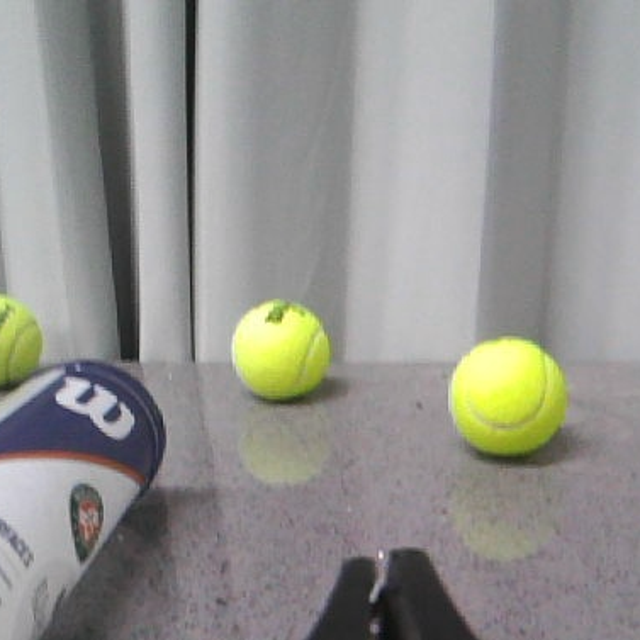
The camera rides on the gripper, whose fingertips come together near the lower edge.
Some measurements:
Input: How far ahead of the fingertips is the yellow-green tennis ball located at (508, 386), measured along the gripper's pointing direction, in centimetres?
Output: about 32.5 centimetres
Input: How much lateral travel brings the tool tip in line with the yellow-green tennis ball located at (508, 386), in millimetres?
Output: right by 62 millimetres
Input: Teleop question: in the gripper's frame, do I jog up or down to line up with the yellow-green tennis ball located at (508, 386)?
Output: down
